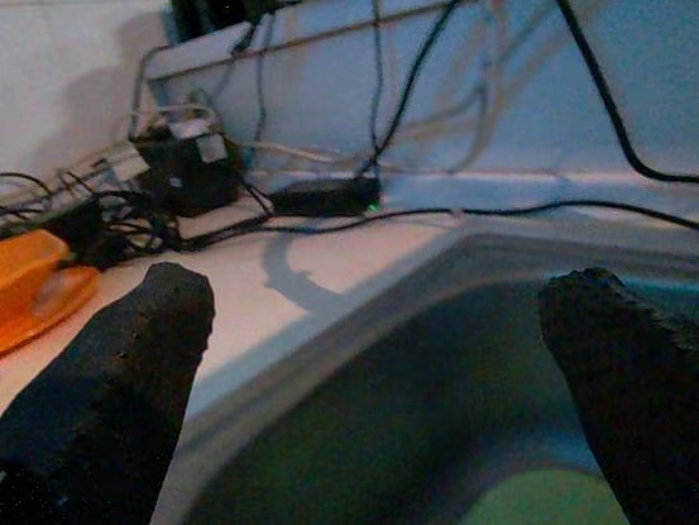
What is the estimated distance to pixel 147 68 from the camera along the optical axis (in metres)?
0.822

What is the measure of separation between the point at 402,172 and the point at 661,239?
25.8 centimetres

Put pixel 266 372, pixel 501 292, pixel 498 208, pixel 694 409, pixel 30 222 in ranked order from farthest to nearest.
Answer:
pixel 30 222 > pixel 498 208 > pixel 501 292 > pixel 266 372 > pixel 694 409

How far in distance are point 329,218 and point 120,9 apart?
1.796 ft

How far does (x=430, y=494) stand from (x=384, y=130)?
1.121ft

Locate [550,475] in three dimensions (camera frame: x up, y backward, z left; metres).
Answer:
(-0.157, -0.378, -0.149)

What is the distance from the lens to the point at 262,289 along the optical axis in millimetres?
428

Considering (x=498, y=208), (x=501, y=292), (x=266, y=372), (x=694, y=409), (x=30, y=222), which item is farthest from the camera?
(x=30, y=222)

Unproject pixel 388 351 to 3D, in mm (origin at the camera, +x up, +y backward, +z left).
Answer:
(-58, -333, -26)

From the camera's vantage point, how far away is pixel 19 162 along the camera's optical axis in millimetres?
729

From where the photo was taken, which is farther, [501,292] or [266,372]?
[501,292]

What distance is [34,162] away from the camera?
743 mm

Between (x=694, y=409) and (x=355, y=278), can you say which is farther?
(x=355, y=278)

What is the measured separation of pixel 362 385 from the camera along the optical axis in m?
0.317

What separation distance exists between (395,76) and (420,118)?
0.157 ft

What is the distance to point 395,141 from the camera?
0.518 metres

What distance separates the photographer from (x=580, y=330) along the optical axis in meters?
0.089

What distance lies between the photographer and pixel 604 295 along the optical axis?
0.281 ft

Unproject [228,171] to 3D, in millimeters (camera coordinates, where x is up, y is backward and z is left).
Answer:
(130, -715, 173)

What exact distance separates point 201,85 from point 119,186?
19.7cm

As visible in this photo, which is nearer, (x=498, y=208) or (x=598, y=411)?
(x=598, y=411)

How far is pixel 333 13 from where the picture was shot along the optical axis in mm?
505

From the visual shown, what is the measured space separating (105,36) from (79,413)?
2.928 feet
